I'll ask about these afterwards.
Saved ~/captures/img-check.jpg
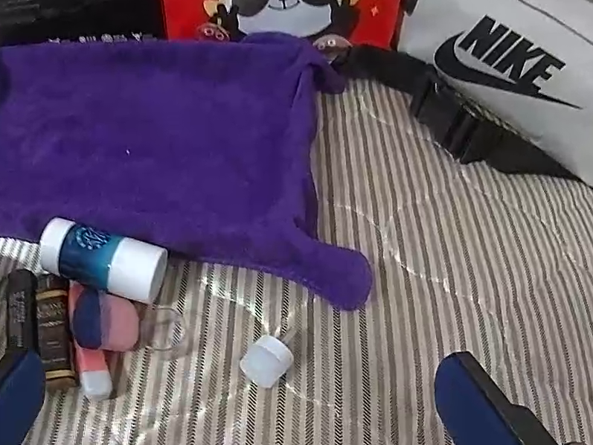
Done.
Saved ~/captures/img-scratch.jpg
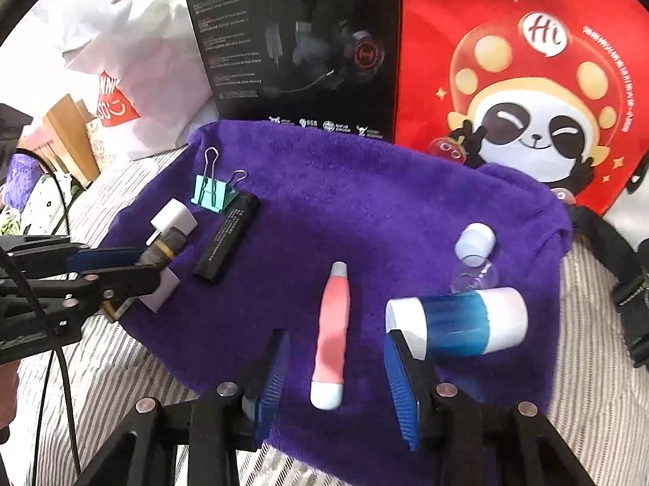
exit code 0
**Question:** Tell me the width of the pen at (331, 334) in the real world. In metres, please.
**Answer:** 0.016 m

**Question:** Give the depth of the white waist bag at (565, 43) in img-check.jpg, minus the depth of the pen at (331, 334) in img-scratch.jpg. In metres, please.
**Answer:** 0.126 m

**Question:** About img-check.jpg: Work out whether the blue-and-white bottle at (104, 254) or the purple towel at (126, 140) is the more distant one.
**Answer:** The purple towel

